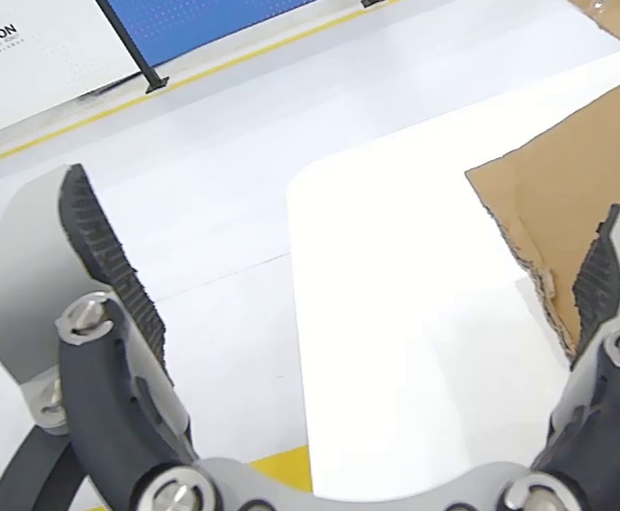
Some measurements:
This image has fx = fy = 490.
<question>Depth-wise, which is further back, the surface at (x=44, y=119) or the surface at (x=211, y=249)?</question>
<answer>The surface at (x=44, y=119)</answer>
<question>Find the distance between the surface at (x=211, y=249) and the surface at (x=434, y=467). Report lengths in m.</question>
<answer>About 1.44 m</answer>
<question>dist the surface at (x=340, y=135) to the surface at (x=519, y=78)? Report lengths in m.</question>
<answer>About 0.70 m</answer>
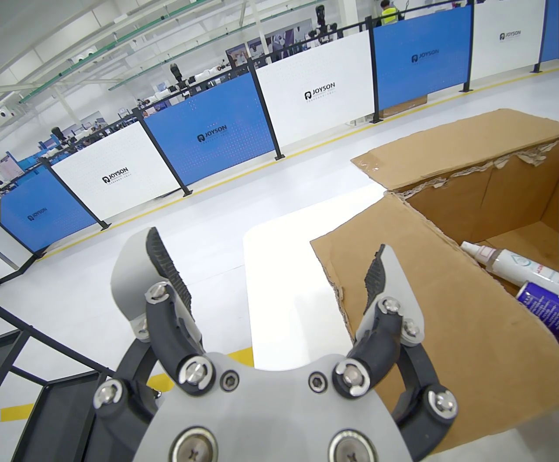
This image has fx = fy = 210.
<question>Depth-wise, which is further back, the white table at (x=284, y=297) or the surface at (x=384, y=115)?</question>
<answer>The surface at (x=384, y=115)</answer>
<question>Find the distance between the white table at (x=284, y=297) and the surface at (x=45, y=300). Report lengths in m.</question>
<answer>About 2.98 m</answer>
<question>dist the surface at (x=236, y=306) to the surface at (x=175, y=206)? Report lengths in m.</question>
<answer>About 1.99 m</answer>
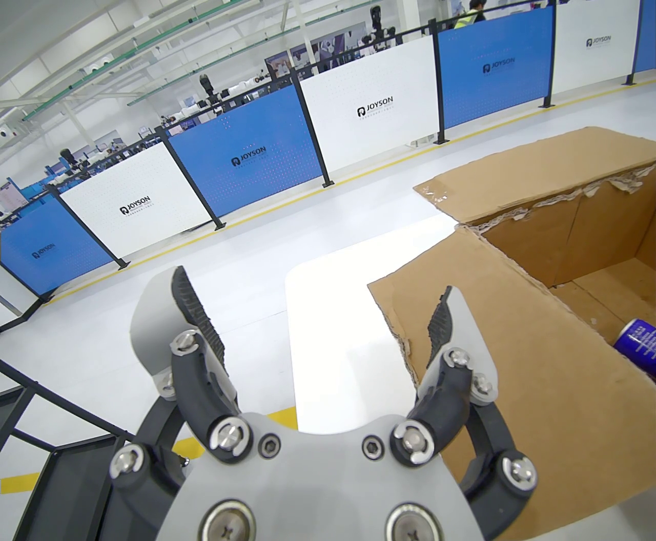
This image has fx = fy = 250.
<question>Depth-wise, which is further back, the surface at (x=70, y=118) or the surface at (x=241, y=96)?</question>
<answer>The surface at (x=70, y=118)</answer>
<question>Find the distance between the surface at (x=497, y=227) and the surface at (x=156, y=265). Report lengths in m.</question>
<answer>About 3.17 m</answer>
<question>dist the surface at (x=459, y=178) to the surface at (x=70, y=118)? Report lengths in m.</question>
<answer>About 8.01 m</answer>
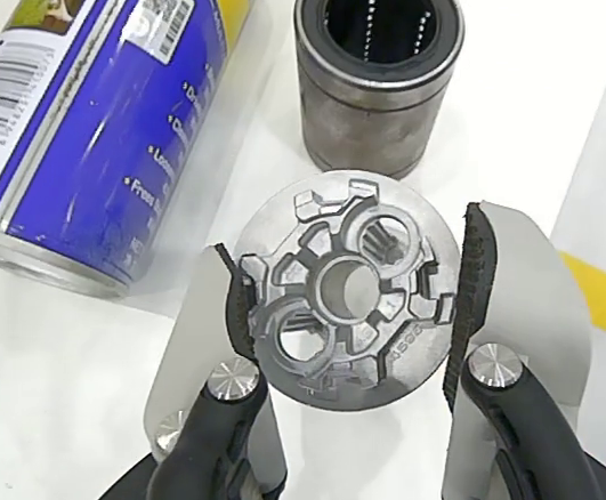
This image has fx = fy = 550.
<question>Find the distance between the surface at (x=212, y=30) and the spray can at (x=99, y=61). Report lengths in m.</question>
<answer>About 0.04 m</answer>
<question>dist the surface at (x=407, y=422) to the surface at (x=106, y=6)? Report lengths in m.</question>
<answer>About 0.16 m</answer>
